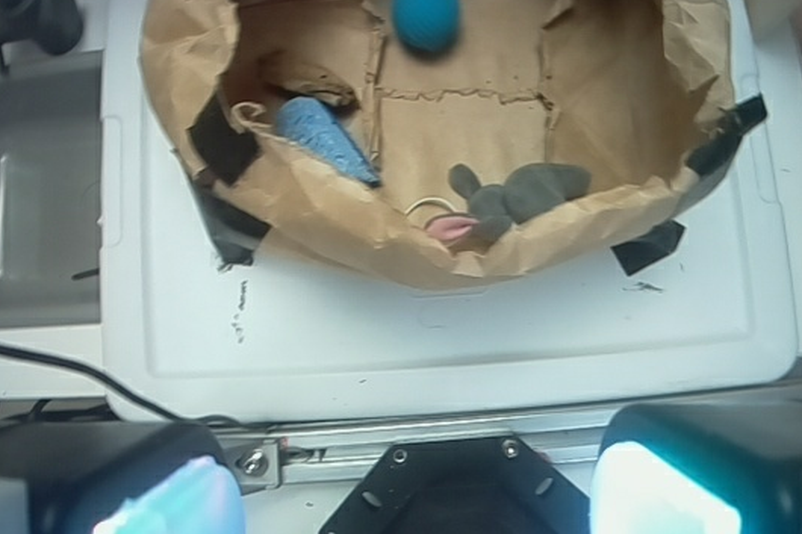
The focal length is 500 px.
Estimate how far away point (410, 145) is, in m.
0.293
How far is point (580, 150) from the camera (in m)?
0.289
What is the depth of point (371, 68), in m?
0.290
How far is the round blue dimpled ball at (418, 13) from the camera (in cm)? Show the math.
Physical span: about 3.9 cm
Endpoints: (392, 13), (459, 13)
Apparent span = 459 - 392 = 67 px
Depth = focal length * physical span / apparent span = 500 * 3.9 / 67 = 29.1 cm
